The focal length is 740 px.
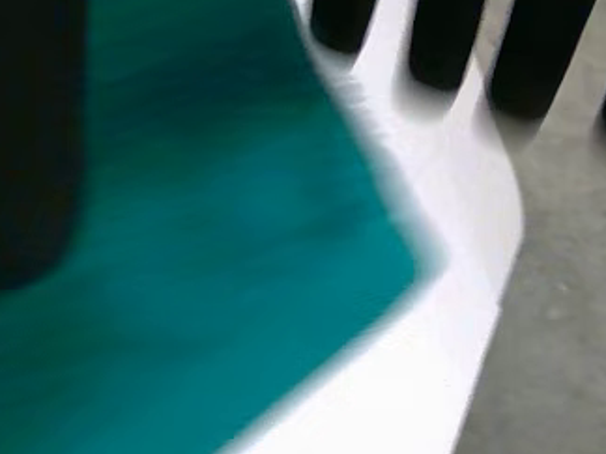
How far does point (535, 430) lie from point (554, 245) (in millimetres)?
217

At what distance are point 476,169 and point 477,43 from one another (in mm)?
136

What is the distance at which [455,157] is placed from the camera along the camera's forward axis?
1.645 feet

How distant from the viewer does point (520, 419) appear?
75.5 cm

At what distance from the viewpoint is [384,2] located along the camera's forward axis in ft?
1.483

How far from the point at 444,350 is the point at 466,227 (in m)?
0.113

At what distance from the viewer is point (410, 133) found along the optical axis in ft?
1.434

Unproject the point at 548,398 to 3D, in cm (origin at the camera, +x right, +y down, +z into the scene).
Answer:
(25.0, 17.5, 73.0)

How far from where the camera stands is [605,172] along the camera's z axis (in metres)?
0.616

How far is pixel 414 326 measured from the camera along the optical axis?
37.5 cm

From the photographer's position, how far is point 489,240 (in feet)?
1.722

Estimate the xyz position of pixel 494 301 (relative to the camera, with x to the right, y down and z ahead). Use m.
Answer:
(0.131, 0.051, 0.496)

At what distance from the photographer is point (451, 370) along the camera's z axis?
403mm

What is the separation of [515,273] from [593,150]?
0.461 ft

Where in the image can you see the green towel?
(131, 374)
